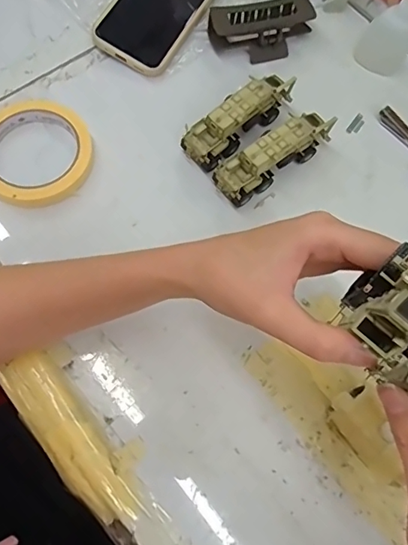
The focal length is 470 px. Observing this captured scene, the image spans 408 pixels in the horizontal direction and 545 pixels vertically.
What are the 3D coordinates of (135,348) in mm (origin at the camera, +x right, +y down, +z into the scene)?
(-54, 59, 372)

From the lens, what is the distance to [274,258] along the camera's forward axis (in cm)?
23.9

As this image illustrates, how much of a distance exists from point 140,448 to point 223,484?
2.54 inches

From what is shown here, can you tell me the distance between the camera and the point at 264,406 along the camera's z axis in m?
0.368

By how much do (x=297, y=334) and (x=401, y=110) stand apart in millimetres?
335

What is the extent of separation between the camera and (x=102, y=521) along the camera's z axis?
0.339 m

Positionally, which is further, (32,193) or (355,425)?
(32,193)

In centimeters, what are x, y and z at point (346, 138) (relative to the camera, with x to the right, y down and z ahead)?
(13.5, -12.8, 44.8)

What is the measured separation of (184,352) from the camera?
375 millimetres

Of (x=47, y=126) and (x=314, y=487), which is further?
(x=47, y=126)

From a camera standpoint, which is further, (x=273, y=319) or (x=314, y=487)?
(x=314, y=487)

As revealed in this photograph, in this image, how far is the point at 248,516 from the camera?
345 mm

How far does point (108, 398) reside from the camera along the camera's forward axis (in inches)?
14.10

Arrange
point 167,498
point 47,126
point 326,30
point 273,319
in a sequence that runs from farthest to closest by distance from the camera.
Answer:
point 326,30, point 47,126, point 167,498, point 273,319

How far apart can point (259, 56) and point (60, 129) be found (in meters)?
0.210

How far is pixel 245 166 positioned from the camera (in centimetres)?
39.3

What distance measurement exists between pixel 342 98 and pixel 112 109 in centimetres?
22.7

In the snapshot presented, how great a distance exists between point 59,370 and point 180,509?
0.131 meters

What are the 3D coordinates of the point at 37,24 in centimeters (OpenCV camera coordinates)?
(-16.7, -24.9, 44.9)

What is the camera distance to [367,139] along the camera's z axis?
1.474ft

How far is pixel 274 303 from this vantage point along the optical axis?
0.230 meters

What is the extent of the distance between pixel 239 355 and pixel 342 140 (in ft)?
0.746

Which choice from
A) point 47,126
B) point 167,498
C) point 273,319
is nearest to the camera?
point 273,319
